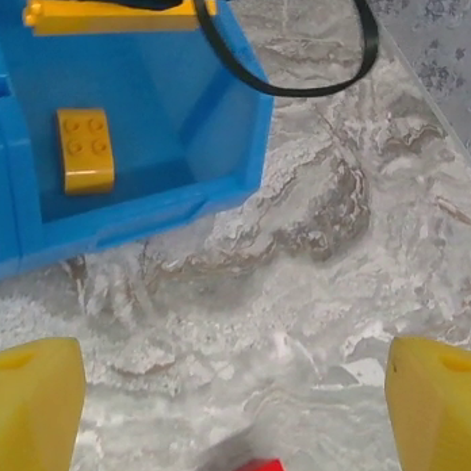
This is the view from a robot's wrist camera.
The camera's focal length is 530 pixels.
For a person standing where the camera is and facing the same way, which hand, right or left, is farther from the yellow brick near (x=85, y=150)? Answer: Right
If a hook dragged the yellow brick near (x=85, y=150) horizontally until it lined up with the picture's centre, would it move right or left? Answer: Right
